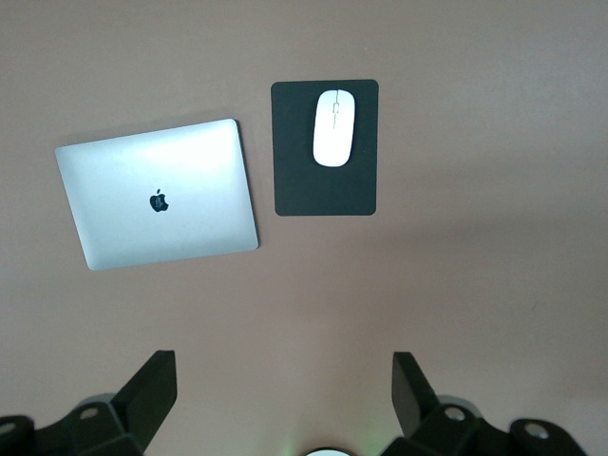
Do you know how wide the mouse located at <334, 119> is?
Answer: 5.9 cm
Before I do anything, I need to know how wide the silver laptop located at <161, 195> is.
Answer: 20.8 cm
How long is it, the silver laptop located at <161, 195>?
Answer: 30.4 cm
